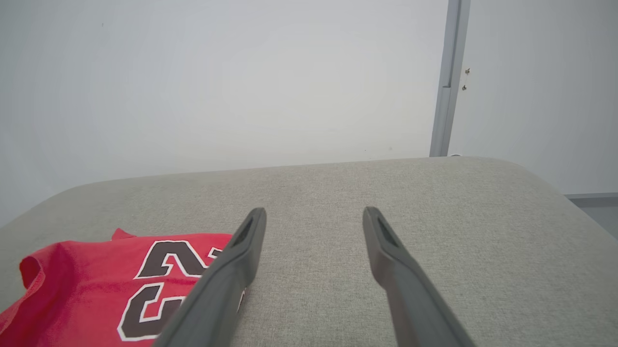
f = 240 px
[request] Please report the distance between the lens and the garment near (x=96, y=284). Answer in millimeters.
[reply] 203 millimeters
[request] Tell me the distance between the garment near (x=96, y=284) and the post near (x=448, y=77). Answer in millimeters.
[reply] 761 millimeters
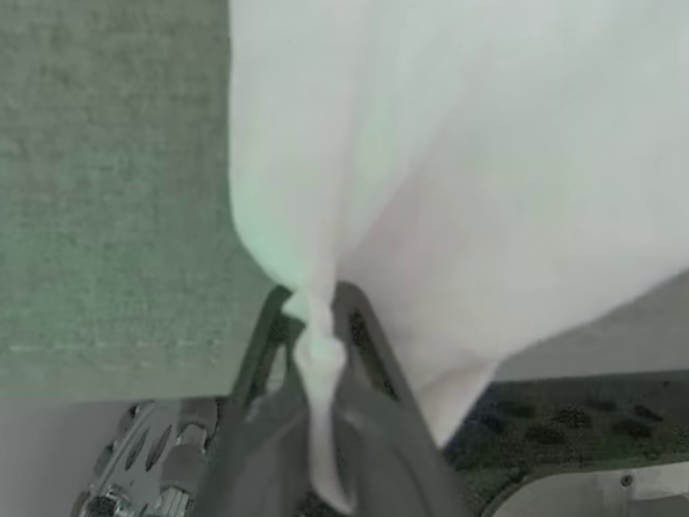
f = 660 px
[request] Please report the distance between the lens and the spot at pixel (x=235, y=339). Answer in millimeters.
[reply] 114 millimeters
[request] Tell me the distance between the spot at pixel (x=674, y=485) and the spot at pixel (x=109, y=371). Answer in millimeters.
[reply] 385 millimeters
